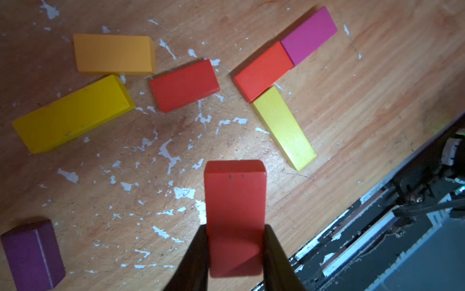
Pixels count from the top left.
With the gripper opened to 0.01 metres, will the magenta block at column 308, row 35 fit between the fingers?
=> no
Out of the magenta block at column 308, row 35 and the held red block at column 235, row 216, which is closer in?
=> the held red block
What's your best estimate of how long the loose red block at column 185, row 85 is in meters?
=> 0.061 metres
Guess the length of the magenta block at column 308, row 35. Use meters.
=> 0.060 metres
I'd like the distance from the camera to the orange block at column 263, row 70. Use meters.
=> 0.165 metres
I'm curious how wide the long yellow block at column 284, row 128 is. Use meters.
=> 0.031 metres
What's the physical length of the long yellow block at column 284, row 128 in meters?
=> 0.088 metres
